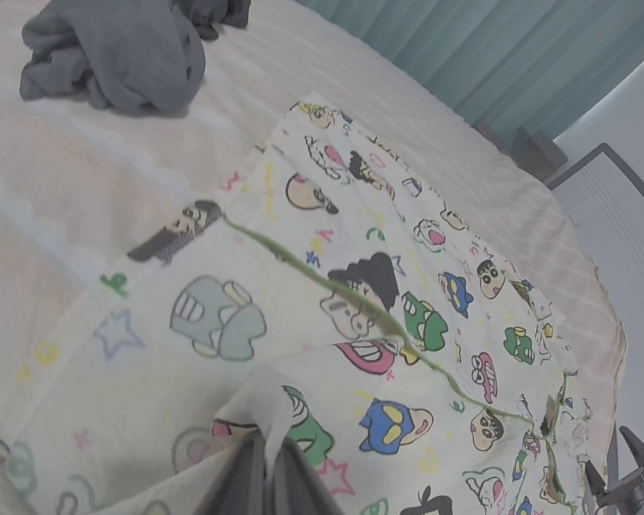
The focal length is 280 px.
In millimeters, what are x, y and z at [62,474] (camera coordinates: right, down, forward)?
(-91, 78, 54)

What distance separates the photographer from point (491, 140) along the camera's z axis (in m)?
1.335

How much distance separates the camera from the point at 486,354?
249 mm

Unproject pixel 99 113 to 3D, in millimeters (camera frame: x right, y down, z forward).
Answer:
(-156, -112, 154)

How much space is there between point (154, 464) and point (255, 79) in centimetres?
35.3

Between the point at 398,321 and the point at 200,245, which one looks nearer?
the point at 200,245

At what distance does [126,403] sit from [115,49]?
21.7 centimetres

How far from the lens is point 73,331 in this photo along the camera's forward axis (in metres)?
0.084

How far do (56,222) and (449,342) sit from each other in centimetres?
26.9

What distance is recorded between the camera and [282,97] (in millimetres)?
291

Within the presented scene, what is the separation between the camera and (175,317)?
113 millimetres

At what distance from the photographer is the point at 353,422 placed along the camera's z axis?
0.429ft

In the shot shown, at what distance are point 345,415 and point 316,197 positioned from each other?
0.439 ft

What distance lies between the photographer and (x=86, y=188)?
0.120 m

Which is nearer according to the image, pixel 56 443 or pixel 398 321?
pixel 56 443

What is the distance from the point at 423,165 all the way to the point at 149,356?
0.427 m

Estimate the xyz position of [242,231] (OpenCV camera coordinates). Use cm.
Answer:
(-4.6, -1.6, 16.0)

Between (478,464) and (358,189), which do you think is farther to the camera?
(358,189)

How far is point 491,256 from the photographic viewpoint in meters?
0.363

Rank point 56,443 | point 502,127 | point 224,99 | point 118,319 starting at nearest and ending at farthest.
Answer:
point 56,443 → point 118,319 → point 224,99 → point 502,127

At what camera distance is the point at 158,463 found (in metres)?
0.077

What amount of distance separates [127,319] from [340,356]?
109mm

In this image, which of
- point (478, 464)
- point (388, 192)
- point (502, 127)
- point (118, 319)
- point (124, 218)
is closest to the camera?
point (118, 319)
